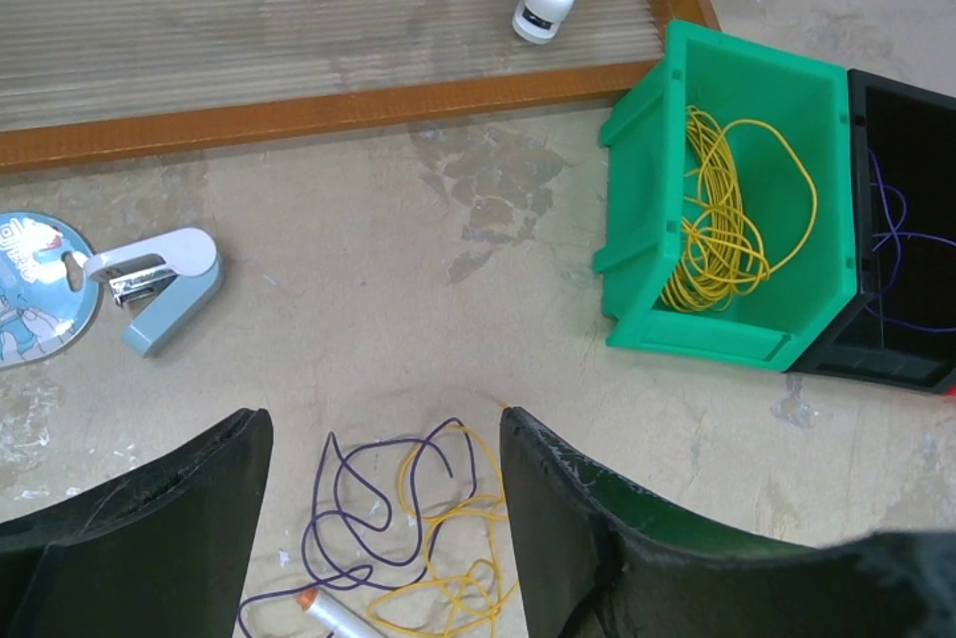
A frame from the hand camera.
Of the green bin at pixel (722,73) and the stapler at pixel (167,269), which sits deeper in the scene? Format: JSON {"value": "green bin"}
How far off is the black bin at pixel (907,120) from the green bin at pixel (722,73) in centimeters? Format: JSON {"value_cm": 13.5}
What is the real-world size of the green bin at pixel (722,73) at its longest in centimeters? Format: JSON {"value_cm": 18.6}
